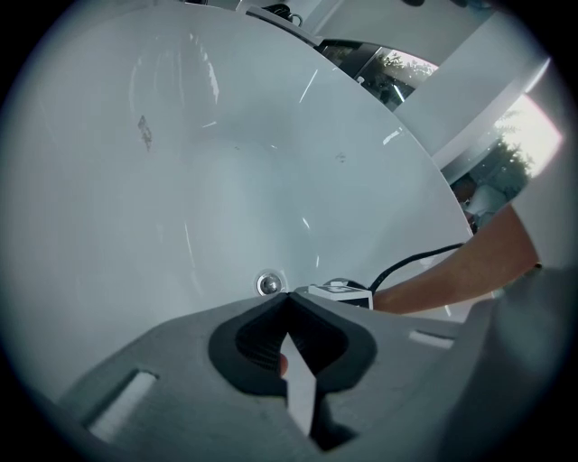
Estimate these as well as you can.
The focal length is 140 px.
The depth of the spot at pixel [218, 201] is 15.3 inches.
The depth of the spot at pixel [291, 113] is 20.7 inches.
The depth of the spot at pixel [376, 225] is 13.1 inches.
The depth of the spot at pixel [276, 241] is 16.1 inches.
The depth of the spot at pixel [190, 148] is 15.7 inches.
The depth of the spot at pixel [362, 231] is 14.1 inches.
